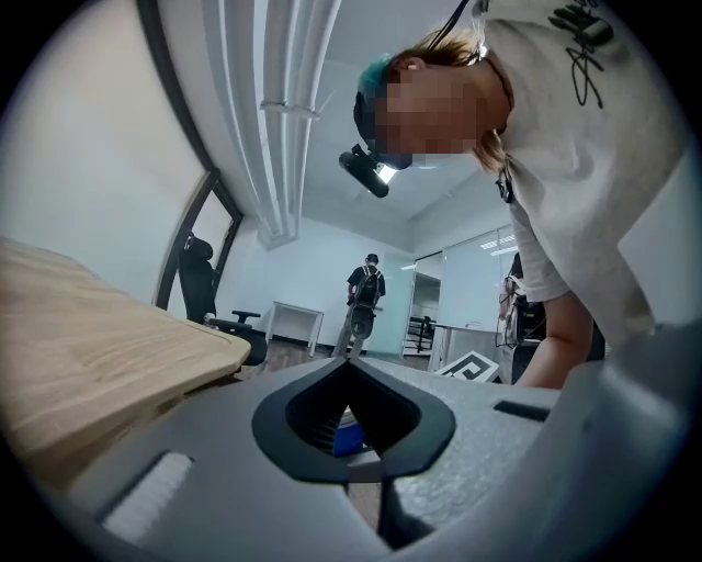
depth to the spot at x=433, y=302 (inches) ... 153
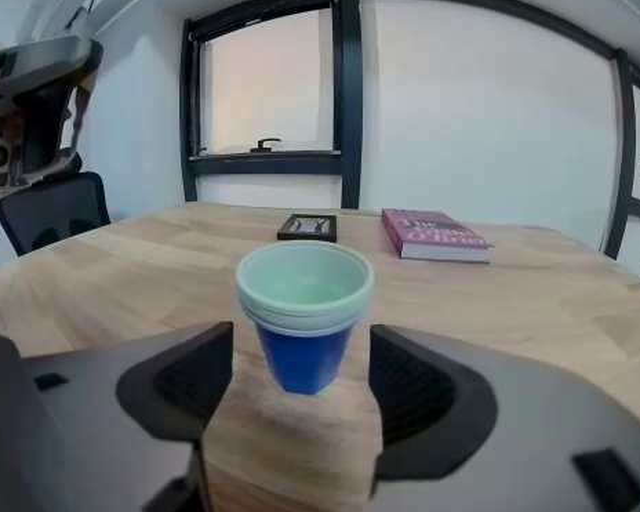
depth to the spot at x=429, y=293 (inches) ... 9
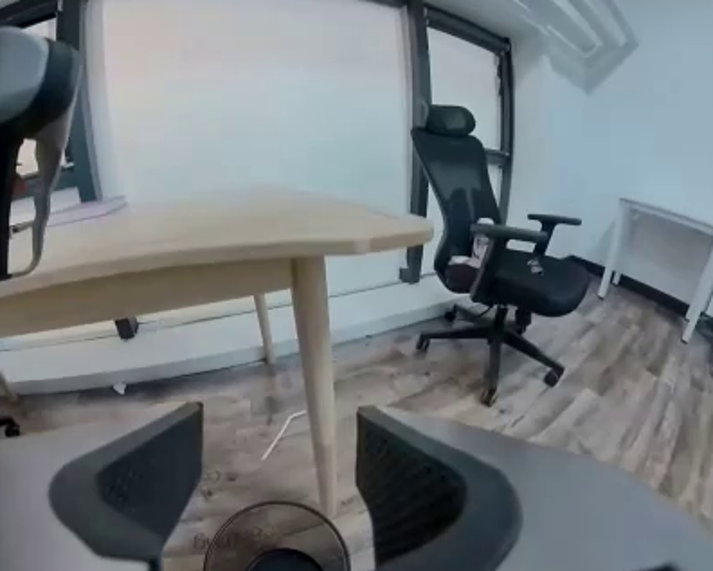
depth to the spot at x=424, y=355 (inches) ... 50
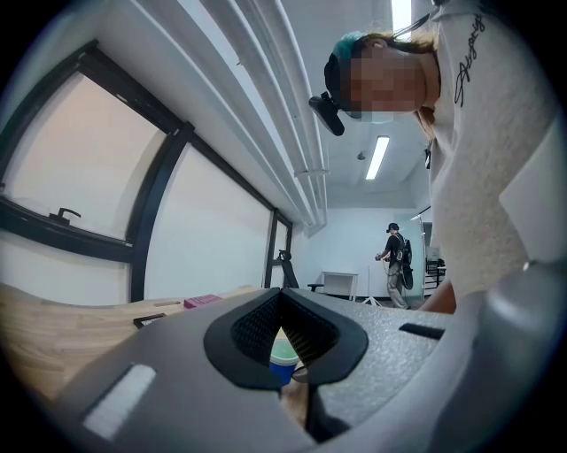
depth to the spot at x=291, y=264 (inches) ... 78
